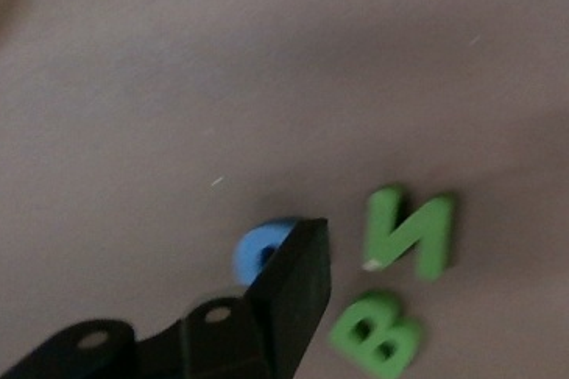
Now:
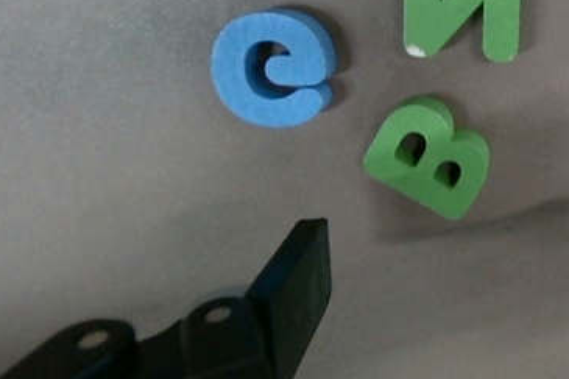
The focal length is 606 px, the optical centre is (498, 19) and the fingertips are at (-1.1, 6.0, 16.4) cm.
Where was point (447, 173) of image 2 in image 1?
[386, 348]
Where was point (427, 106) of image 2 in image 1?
[378, 301]
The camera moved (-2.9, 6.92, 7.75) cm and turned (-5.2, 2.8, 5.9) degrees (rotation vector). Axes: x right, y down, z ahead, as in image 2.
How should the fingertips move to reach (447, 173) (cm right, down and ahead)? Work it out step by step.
Match in image 1: (386, 348)
Lens distortion: small
Without the rotation = (386, 348) rotated by (5.2, -2.8, -5.9) degrees = (391, 293)
Disparity in y = 293 - 173 = 120 px
Pixels from centre = 293 - 19 = 274 px
Depth = (focal length * move down - pixels from centre * move ahead) / disparity = (606 * 6.92 - 274 * 7.75) / 120 = (4193.52 - 2123.5) / 120 = 2070.02 / 120 = 17.3 cm
Right of the camera = (x - centre x) * depth / focal length = (447 - 498) * 17.3 / 606 = -1.5 cm
Down from the camera = (y - centre y) * depth / focal length = (173 - 19) * 17.3 / 606 = 4.4 cm
Offset = (right, down, depth) - fingertips = (-1.5, 4.4, 17.3) - (-1.1, 6.0, 16.4) = (-0.4, -1.6, 0.9) cm
Between the fingers? maybe
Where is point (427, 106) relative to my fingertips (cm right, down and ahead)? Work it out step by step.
Match in image 1: (378, 301)
Lens distortion: small
Without the rotation = (378, 301) rotated by (5.2, -2.8, -5.9) degrees = (378, 251)
Disparity in y = 251 - 106 = 145 px
Pixels from centre = 251 - 19 = 232 px
Depth = (focal length * move down - pixels from centre * move ahead) / disparity = (606 * 6.92 - 232 * 7.75) / 145 = (4193.52 - 1798) / 145 = 2395.52 / 145 = 16.5 cm
Right of the camera = (x - centre x) * depth / focal length = (427 - 498) * 16.5 / 606 = -1.9 cm
Down from the camera = (y - centre y) * depth / focal length = (106 - 19) * 16.5 / 606 = 2.4 cm
Offset = (right, down, depth) - fingertips = (-1.9, 2.4, 16.5) - (-1.1, 6.0, 16.4) = (-0.8, -3.6, 0.1) cm
Between the fingers? no
